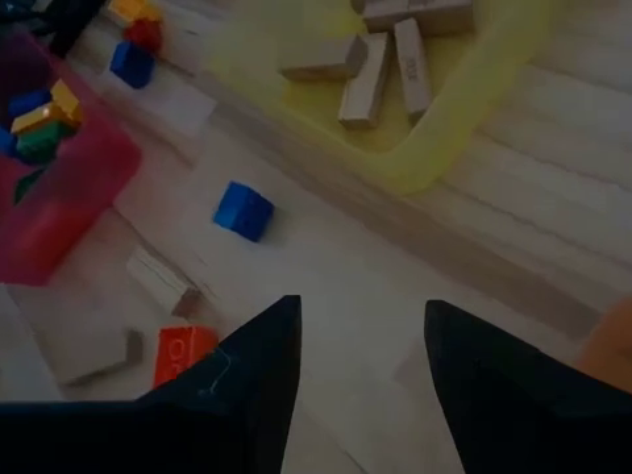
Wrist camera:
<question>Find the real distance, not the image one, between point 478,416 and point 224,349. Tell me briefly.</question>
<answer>Just about 4.7 centimeters.</answer>
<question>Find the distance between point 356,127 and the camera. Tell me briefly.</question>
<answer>Close to 30.2 centimeters.</answer>
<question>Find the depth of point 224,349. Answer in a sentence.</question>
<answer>It's about 7.5 centimeters away.</answer>
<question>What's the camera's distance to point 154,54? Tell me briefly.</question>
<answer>46.3 centimeters, roughly.</answer>
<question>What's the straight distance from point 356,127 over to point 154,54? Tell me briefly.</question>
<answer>About 28.4 centimeters, straight-line.</answer>
